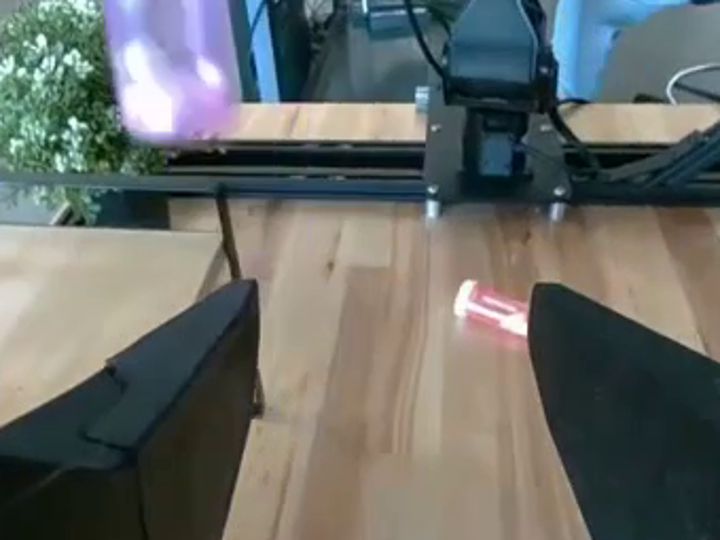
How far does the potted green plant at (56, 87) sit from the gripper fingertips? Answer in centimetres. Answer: 41.7
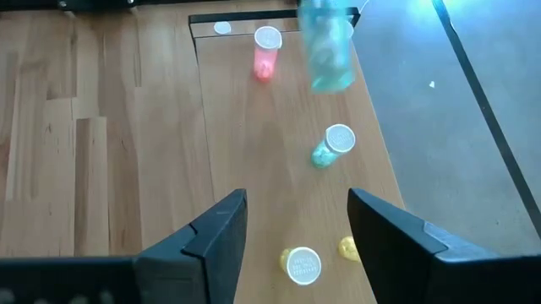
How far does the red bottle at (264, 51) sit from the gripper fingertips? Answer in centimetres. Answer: 20.2
